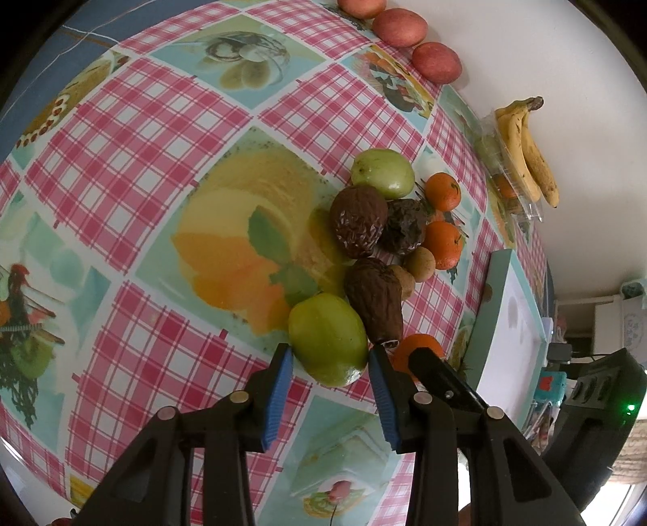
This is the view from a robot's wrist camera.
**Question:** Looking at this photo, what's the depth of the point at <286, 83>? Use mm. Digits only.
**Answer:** 144

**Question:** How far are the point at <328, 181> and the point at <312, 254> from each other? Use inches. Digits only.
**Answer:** 2.1

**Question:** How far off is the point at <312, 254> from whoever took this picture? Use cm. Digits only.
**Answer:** 14.8

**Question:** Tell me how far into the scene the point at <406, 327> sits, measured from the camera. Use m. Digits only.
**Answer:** 0.184

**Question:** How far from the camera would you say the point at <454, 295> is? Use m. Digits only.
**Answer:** 0.218

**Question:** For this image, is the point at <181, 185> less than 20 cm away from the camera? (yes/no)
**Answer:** yes

